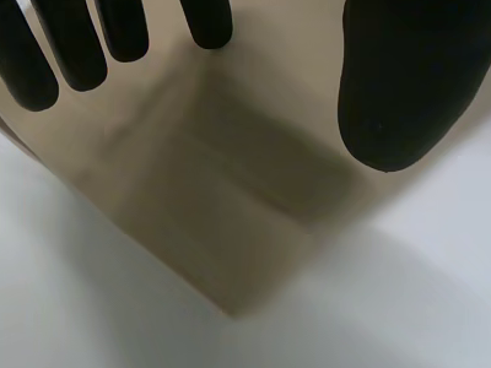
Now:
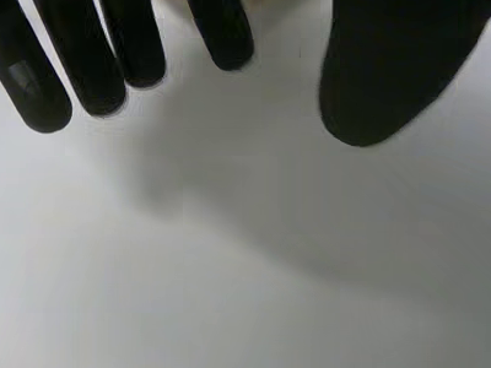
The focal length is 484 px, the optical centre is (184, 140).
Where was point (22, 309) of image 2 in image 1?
out of view
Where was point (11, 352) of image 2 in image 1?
out of view
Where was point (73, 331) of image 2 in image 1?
out of view
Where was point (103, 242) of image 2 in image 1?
out of view
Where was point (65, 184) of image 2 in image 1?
out of view
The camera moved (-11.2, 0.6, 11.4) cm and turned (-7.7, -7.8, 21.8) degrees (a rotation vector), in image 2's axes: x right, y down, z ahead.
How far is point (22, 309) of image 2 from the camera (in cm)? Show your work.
Match in image 1: out of view, so can't triangulate
Estimated depth ≈ 21.4 cm
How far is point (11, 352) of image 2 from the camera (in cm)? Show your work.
Match in image 1: out of view, so can't triangulate
Estimated depth ≈ 20.8 cm
